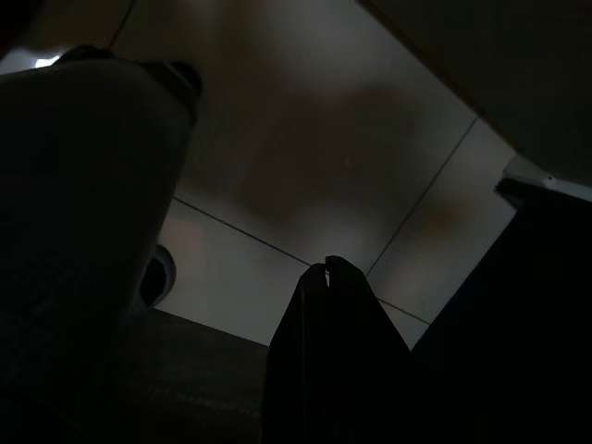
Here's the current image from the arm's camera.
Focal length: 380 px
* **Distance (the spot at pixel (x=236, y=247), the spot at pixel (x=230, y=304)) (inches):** 4.4
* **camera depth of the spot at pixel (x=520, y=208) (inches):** 29.9
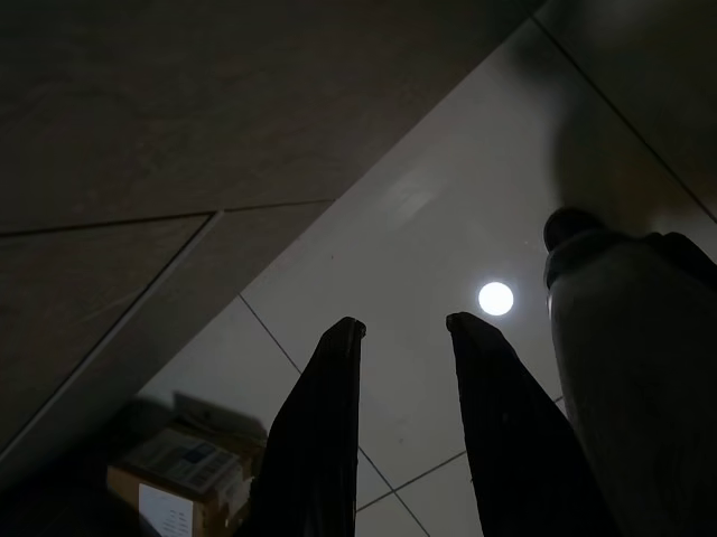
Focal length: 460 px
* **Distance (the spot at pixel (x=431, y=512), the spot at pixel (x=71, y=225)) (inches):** 28.1
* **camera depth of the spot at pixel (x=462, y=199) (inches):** 24.5
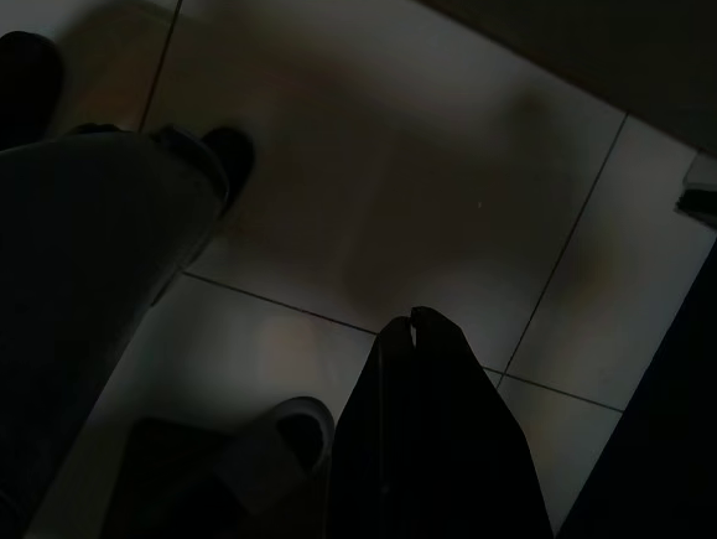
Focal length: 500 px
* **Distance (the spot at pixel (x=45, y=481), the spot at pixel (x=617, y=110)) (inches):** 26.9
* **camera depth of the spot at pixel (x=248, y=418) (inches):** 26.1
